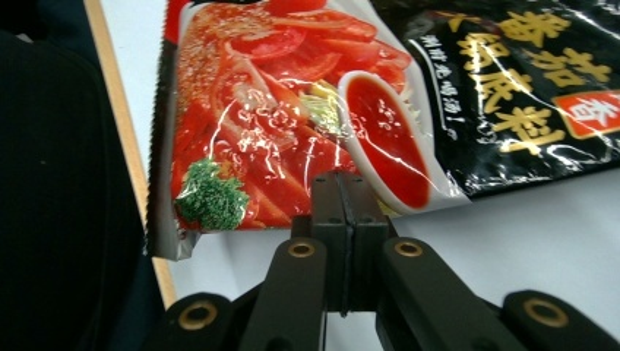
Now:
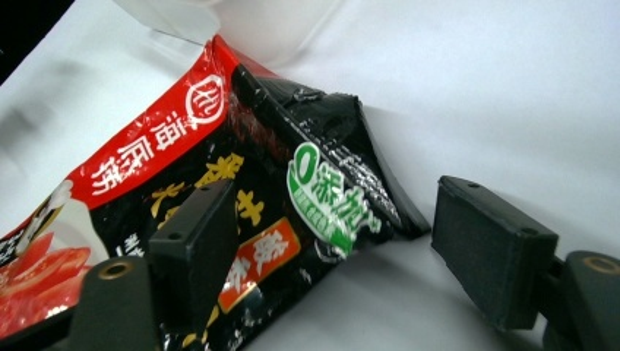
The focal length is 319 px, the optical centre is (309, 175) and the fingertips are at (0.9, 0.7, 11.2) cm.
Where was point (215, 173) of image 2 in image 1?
[524, 24]
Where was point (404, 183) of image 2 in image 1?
out of view
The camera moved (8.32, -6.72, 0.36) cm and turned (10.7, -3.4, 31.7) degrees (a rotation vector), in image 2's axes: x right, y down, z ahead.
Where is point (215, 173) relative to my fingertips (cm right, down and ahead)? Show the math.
Same point in image 1: (524, 24)
Lens distortion: small
Without the rotation = (524, 24) rotated by (-10.7, 3.4, -31.7) degrees = (439, -1)
Disparity in x = 439 − 215 = 224 px
Pixels from centre = 439 − 309 = 130 px
Depth = (focal length × move right − pixels from centre × move ahead) / disparity = (319 × 8.32 − 130 × 0.36) / 224 = (2654.08 − 46.8) / 224 = 2607.28 / 224 = 11.6 cm
Right of the camera = (x − centre x) × depth / focal length = (215 − 309) × 11.6 / 319 = -3.4 cm
Down from the camera = (y − centre y) × depth / focal length = (173 − 175) × 11.6 / 319 = -0.1 cm
Offset = (right, down, depth) − fingertips = (-3.4, -0.1, 11.6) − (0.9, 0.7, 11.2) = (-4.3, -0.8, 0.4) cm
Between the fingers? maybe
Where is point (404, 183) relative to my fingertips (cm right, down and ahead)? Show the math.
Same point in image 1: out of view, so can't triangulate
Depth ≈ 12.1 cm
Right of the camera = (x − centre x) × depth / focal length = (404 − 309) × 12.1 / 319 = 3.6 cm
Down from the camera = (y − centre y) × depth / focal length = (183 − 175) × 12.1 / 319 = 0.3 cm
Offset = (right, down, depth) − fingertips = (3.6, 0.3, 12.1) − (0.9, 0.7, 11.2) = (2.7, -0.4, 0.9) cm
Between the fingers? maybe
